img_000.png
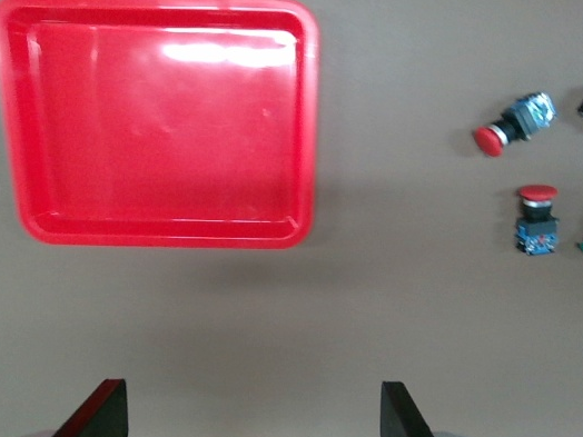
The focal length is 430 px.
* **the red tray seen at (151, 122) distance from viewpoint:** 19.0 in.
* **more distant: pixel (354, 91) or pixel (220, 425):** Pixel (220, 425).
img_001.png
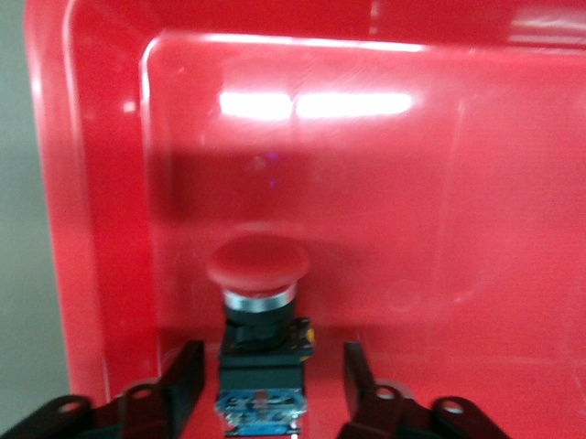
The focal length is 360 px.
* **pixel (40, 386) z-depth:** 6.4 in.
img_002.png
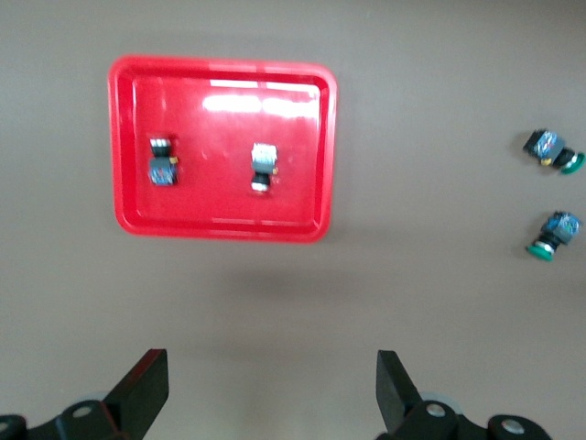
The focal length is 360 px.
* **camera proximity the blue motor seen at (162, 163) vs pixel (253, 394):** The blue motor seen at (162, 163).
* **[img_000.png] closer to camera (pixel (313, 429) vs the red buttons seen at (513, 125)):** The red buttons seen at (513, 125).
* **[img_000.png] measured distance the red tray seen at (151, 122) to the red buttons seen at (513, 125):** 15.7 in.
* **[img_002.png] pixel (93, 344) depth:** 24.3 in.
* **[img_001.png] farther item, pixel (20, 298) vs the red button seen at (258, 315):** Pixel (20, 298).
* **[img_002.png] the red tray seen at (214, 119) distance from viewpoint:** 21.4 in.
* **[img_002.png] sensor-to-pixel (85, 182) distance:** 22.1 in.
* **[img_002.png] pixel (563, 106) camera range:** 21.3 in.
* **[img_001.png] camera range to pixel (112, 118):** 4.9 in.
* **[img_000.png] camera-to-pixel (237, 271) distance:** 20.9 in.
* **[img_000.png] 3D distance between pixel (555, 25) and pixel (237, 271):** 17.7 in.
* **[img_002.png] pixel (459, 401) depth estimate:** 25.2 in.
